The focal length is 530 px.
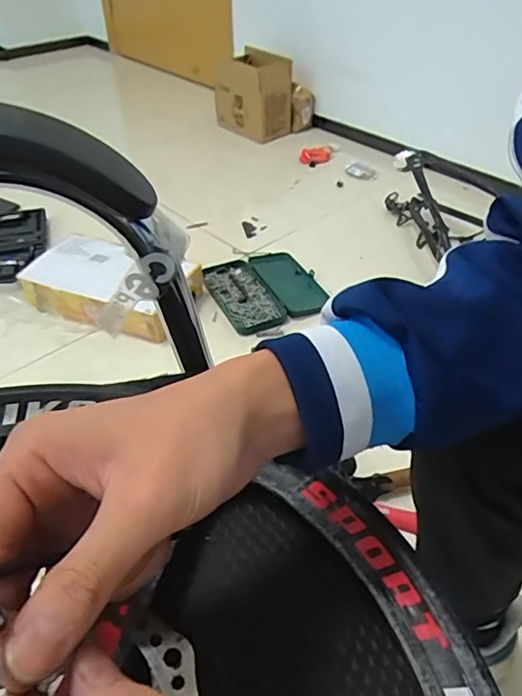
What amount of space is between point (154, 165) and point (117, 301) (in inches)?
59.00

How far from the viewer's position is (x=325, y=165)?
5.910 ft

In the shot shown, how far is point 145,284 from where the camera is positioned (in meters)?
0.372

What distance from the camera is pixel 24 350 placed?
1.140 m

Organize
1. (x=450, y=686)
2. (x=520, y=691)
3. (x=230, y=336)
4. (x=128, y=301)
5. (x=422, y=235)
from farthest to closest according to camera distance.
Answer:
1. (x=422, y=235)
2. (x=230, y=336)
3. (x=520, y=691)
4. (x=128, y=301)
5. (x=450, y=686)

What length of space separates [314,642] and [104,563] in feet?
0.500

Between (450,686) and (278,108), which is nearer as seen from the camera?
(450,686)

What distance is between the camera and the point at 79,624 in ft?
0.538

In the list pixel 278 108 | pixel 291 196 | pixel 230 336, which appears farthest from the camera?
pixel 278 108

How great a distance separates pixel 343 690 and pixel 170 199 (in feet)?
4.773

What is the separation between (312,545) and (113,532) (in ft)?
0.561

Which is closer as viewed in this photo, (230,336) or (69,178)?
(69,178)

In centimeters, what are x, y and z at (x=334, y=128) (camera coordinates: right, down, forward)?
(28.6, -85.3, 206.2)

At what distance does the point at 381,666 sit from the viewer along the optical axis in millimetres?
266

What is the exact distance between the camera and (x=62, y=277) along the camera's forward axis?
117.7 centimetres

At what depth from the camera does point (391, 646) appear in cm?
27.4

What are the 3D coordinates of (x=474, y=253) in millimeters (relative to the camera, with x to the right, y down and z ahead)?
(121, -54, 300)

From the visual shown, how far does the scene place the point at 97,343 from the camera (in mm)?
1142

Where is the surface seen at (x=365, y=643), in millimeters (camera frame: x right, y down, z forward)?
(53, 151, 272)

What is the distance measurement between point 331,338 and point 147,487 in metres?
0.113

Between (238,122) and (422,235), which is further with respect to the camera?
(238,122)

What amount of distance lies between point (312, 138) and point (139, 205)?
5.960ft

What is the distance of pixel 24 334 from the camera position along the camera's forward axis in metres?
1.163
